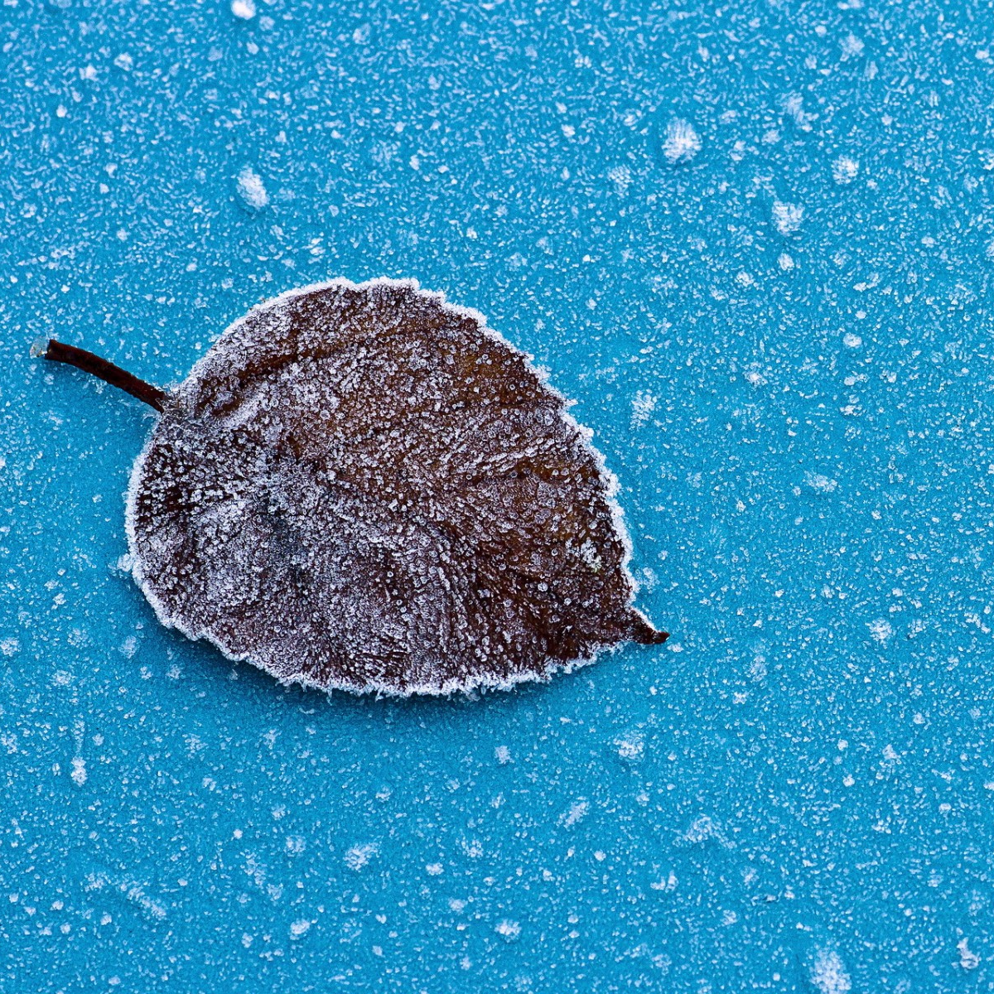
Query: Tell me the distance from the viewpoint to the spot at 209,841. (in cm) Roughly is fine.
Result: about 15 cm
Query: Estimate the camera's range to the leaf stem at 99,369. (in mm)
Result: about 140 mm
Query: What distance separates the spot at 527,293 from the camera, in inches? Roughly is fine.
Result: about 6 in
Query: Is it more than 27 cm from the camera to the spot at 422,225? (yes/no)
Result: no
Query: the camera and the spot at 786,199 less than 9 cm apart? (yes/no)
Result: no
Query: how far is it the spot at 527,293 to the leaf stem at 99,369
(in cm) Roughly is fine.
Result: about 4 cm
